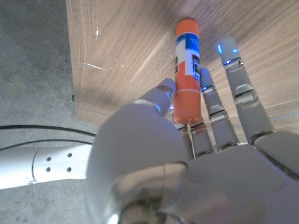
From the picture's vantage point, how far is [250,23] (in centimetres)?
14.1

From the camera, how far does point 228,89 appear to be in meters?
0.254

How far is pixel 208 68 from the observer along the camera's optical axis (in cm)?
21.6

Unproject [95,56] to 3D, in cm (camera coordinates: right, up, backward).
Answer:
(-8.7, 8.5, -25.1)

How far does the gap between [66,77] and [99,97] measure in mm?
458

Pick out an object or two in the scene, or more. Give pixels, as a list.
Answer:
- glue stick (187, 73)

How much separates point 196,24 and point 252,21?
0.192 feet

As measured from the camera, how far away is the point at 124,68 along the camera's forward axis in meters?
0.267

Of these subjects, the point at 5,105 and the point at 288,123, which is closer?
the point at 288,123

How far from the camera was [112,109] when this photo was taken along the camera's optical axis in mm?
501

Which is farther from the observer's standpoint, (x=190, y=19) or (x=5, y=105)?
(x=5, y=105)

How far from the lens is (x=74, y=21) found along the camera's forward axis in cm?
19.6

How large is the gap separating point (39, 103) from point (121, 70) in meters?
0.612

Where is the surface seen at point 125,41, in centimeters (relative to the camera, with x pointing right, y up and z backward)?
(-3.2, 9.1, -20.6)

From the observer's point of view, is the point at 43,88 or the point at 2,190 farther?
the point at 43,88

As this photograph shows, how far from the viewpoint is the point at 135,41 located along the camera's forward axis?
20.3 cm

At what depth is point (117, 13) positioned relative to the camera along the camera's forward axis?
0.171 m

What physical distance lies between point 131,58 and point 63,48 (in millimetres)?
721
